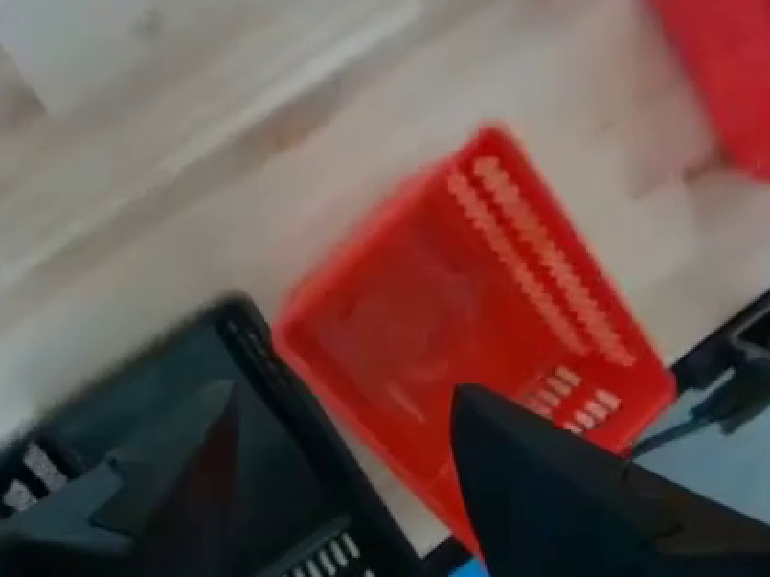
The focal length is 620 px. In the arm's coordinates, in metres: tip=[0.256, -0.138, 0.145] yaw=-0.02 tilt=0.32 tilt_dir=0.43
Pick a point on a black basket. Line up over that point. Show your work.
Black basket: at (292, 482)
Where the gripper would land: (215, 273)
Offset right in the picture: about 0.029 m
Offset up in the picture: about -0.092 m
Picture right, in the arm's axes = (cos(yaw), sin(yaw)) = (cos(-0.02), sin(-0.02)) = (1.000, -0.020)
Picture up, in the arm's axes = (-sin(yaw), cos(yaw)) = (0.020, 1.000)
Move = offset right * picture right + offset up * picture up = 0.029 * (1.000, -0.020) + (-0.092) * (0.020, 1.000) = (0.027, -0.093) m
New position = tip + move = (0.256, -0.138) + (0.027, -0.093) = (0.283, -0.231) m
Distance to move = sqrt(0.027^2 + (-0.093)^2) = 0.097 m
Already lined up (within 0.02 m)? 0.097 >= 0.02, so no
